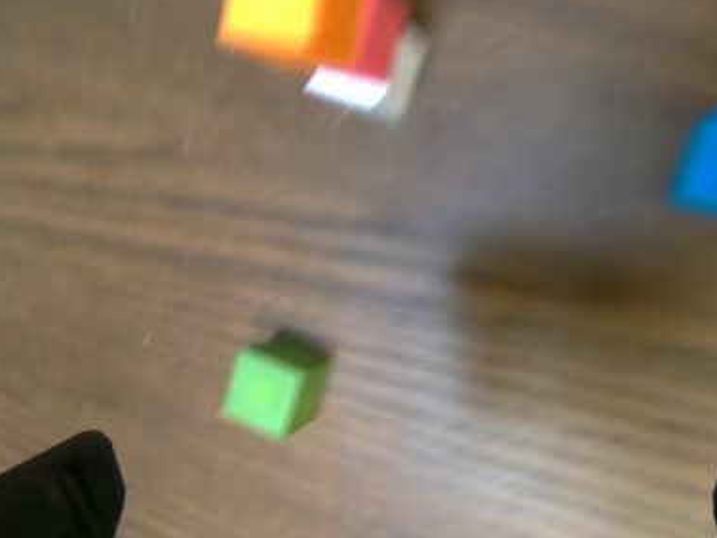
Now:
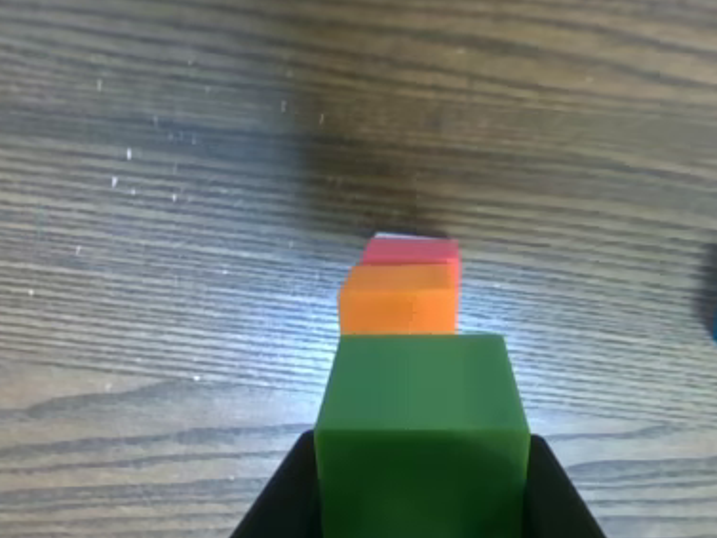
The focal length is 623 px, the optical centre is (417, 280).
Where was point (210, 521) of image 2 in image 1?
[161, 288]
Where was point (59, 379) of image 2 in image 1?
[87, 128]
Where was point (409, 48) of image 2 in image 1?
out of view
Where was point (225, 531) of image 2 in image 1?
on the gripper
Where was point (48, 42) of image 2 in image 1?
out of view
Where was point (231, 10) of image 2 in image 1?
out of view
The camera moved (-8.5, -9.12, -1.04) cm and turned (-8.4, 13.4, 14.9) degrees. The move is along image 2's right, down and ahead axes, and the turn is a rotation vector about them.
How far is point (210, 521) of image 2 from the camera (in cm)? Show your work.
Match in image 1: (161, 288)
Lens distortion: small
With the camera's turn undone = (161, 288) rotated by (8.4, -13.4, -14.9) degrees = (-30, 287)
Shift in x = -30 - 210 = -240 px
Pixels from centre = -30 - 417 = -447 px
Depth = (focal length * move right - pixels from centre * move ahead) / shift = (623 * (-8.5) - (-447) * (-1.04)) / (-240) = (-5295.5 - 464.88) / (-240) = -5760.38 / (-240) = 24.0 cm
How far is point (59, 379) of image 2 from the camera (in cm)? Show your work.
Match in image 1: (87, 128)
Lens distortion: small
With the camera's turn undone = (87, 128) rotated by (8.4, -13.4, -14.9) degrees = (-201, 124)
Shift in x = -201 - 59 = -260 px
Pixels from centre = -201 - 417 = -618 px
Depth = (focal length * move right - pixels from centre * move ahead) / shift = (623 * (-8.5) - (-618) * (-1.04)) / (-260) = (-5295.5 - 642.72) / (-260) = -5938.22 / (-260) = 22.8 cm
